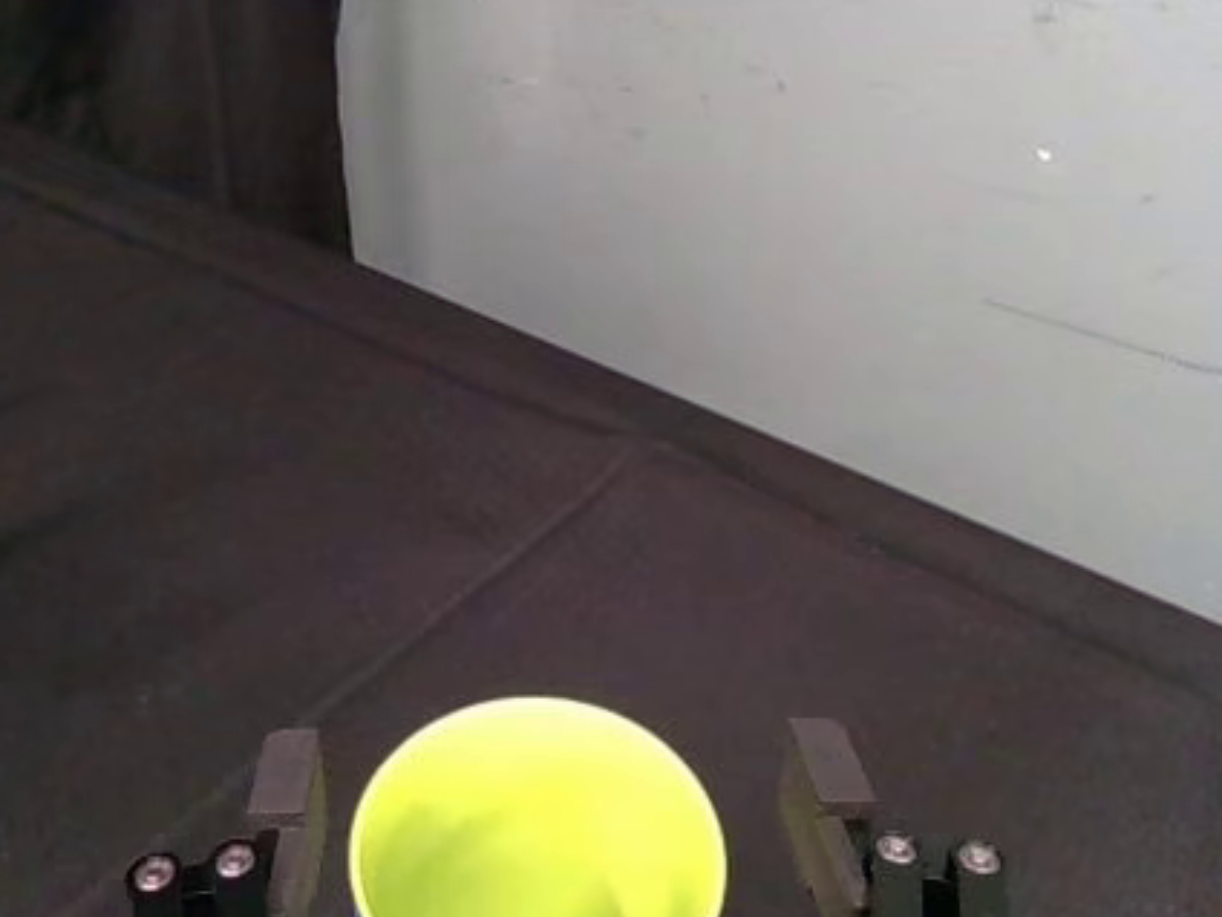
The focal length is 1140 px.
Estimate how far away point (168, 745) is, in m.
0.33
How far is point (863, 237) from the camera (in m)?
0.67
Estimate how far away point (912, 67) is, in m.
0.61
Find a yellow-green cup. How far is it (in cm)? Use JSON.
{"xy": [537, 849], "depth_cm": 22.4}
